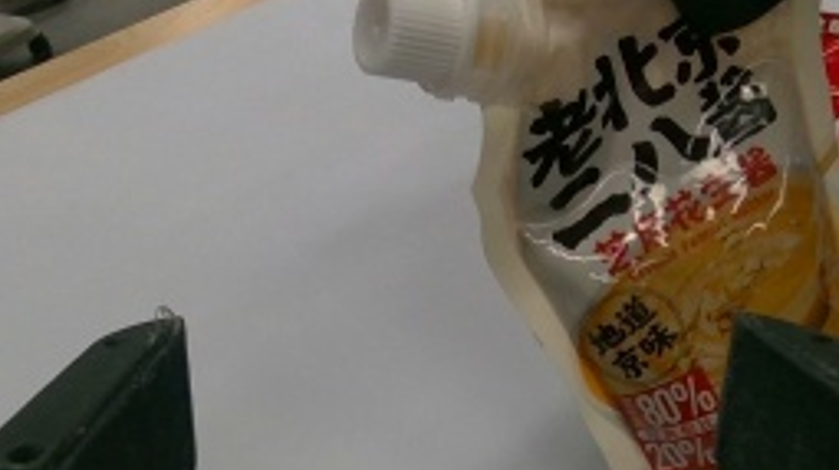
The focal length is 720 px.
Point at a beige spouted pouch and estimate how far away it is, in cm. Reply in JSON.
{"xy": [659, 192], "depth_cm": 16.2}
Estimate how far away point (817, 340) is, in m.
0.089
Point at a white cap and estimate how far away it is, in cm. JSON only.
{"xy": [419, 14], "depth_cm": 12.3}
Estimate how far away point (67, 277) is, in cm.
30.1
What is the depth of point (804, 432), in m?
0.082
